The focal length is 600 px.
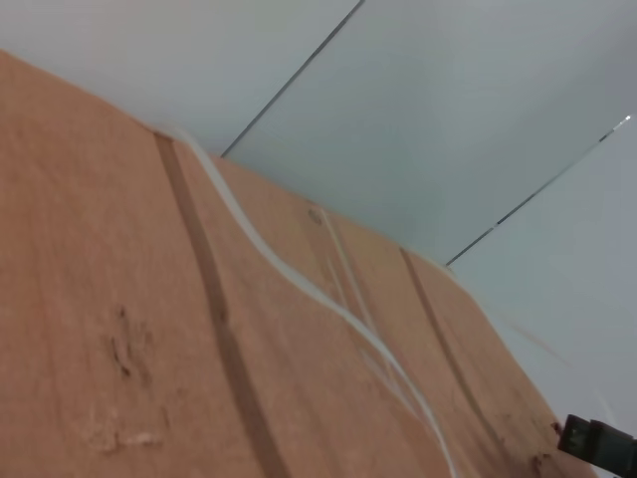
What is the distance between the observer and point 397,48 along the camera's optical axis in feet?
2.276

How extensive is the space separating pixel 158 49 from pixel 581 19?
1.517 ft

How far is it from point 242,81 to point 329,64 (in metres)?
0.106

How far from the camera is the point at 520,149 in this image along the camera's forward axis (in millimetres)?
760

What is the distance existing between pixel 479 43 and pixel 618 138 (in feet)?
0.692

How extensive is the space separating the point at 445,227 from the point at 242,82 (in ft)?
1.107

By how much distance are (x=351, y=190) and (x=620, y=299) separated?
34.5 centimetres

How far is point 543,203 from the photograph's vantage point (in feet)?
2.559

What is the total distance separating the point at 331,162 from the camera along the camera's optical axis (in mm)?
765

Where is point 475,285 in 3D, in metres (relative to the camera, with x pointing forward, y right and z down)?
(0.818, 0.220, 0.059)

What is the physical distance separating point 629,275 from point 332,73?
0.419m

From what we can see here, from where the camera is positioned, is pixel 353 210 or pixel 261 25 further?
pixel 353 210

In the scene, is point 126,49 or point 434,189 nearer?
point 126,49

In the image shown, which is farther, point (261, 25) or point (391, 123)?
point (391, 123)

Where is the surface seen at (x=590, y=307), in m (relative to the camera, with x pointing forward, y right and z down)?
(0.736, 0.335, 0.079)

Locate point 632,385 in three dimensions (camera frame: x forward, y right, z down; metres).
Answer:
(0.691, 0.362, 0.163)

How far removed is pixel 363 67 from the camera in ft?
2.300

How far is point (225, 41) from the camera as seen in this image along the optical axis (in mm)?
610

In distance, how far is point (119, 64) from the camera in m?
0.584

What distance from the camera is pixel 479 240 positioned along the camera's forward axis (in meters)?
0.820

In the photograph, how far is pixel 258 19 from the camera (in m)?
0.618
